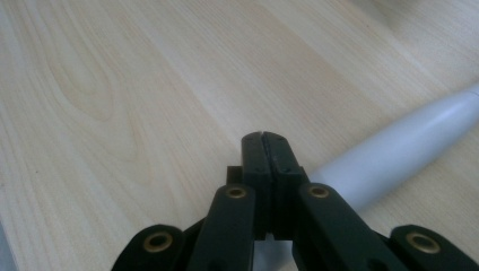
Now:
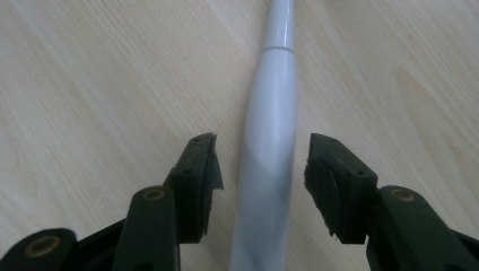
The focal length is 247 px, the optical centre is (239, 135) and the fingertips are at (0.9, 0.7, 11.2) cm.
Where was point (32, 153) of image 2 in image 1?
[151, 146]
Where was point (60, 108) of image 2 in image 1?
[179, 109]
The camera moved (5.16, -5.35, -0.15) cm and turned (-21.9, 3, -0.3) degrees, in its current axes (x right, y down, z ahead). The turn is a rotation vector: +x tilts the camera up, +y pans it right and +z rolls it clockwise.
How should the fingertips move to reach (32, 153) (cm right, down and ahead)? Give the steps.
Match in image 1: (151, 146)
Lens distortion: small
With the camera's turn undone = (151, 146) rotated by (21.9, -3, 0.3) degrees = (130, 47)
Parallax in y = 47 - 153 = -106 px
Pixels from centre = 47 - 135 = -88 px
Depth = (focal length · move down - pixels from centre · move ahead) / parallax = (247 · (-5.35) - (-88) · (-0.15)) / (-106) = (-1321.45 - 13.2) / (-106) = -1334.65 / (-106) = 12.6 cm
Right of the camera = (x - centre x) · depth / focal length = (32 - 239) · 12.6 / 247 = -10.6 cm
Down from the camera = (y - centre y) · depth / focal length = (153 - 135) · 12.6 / 247 = 0.9 cm
Offset = (right, down, depth) - fingertips = (-10.6, 0.9, 12.6) - (0.9, 0.7, 11.2) = (-11.5, 0.2, 1.4) cm
Between the fingers? no
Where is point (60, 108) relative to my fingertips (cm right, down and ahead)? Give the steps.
Match in image 1: (179, 109)
Lens distortion: small
With the camera's turn undone = (179, 109) rotated by (21.9, -3, 0.3) degrees = (157, 2)
Parallax in y = 2 - 108 = -106 px
Pixels from centre = 2 - 135 = -133 px
Depth = (focal length · move down - pixels from centre · move ahead) / parallax = (247 · (-5.35) - (-133) · (-0.15)) / (-106) = (-1321.45 - 19.95) / (-106) = -1341.4 / (-106) = 12.7 cm
Right of the camera = (x - centre x) · depth / focal length = (60 - 239) · 12.7 / 247 = -9.2 cm
Down from the camera = (y - centre y) · depth / focal length = (108 - 135) · 12.7 / 247 = -1.4 cm
Offset = (right, down, depth) - fingertips = (-9.2, -1.4, 12.7) - (0.9, 0.7, 11.2) = (-10.1, -2.1, 1.5) cm
Between the fingers? no
